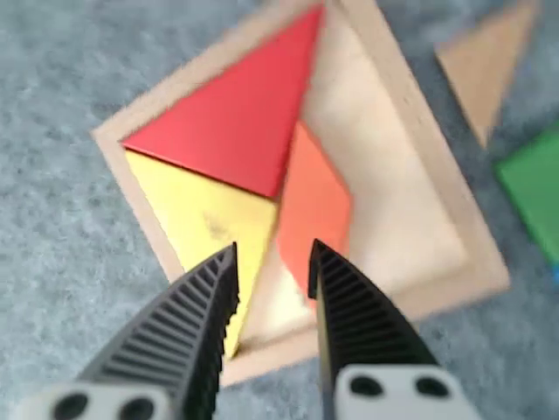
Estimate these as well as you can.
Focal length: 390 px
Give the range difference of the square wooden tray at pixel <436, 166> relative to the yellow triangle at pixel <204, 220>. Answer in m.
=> -0.022
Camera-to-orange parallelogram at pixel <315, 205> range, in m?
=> 0.149
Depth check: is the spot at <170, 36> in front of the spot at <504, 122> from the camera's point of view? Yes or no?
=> No
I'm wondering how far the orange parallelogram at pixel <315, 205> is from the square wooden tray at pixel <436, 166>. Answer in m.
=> 0.044
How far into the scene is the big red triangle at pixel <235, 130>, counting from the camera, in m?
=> 0.151
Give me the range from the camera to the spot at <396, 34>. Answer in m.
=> 0.141
